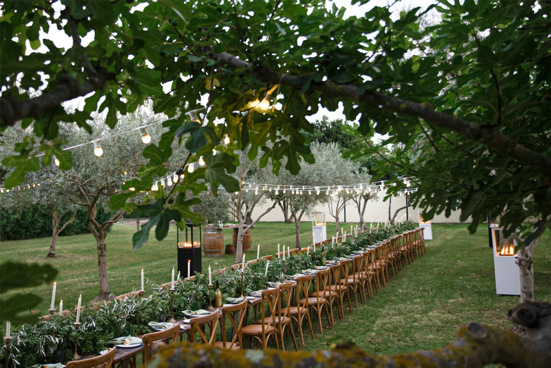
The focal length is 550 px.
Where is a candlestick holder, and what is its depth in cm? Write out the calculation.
Location: (76, 342)
Opposite edges: (76, 359), (77, 322)
Size in the image = √((77 - 76)² + (359 - 322)²) = 37 px
Actual size ≈ 33.2 cm
Depth = focal length × actual size / size in the image = 550 × 33.2 / 37 = 493.5 cm
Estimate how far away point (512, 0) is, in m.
3.34
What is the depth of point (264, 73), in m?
3.14
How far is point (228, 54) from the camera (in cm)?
320.8
